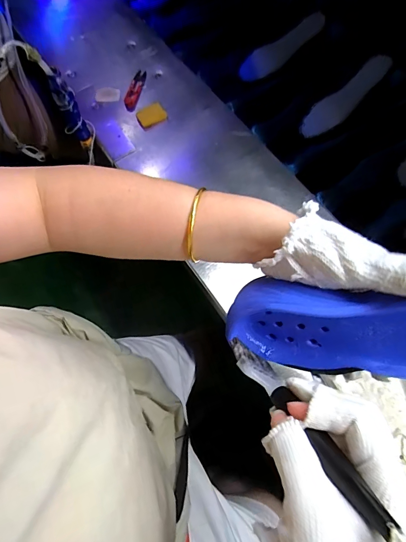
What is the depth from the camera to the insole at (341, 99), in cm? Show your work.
Edge pixels: (302, 135), (391, 61)
Actual size across the line of sight ≈ 22.3 cm
Size in the image = √((391 - 302)² + (135 - 61)²) = 116 px
Focal length ≈ 340 px
Distance from the camera = focal length · actual size / size in the image = 340 · 22.3 / 116 = 65.4 cm
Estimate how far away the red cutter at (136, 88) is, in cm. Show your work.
Edge pixels: (145, 71), (128, 111)
Actual size across the line of sight ≈ 8.5 cm
Size in the image = √((145 - 128)² + (111 - 71)²) = 43 px
Distance from the camera = focal length · actual size / size in the image = 340 · 8.5 / 43 = 67.2 cm
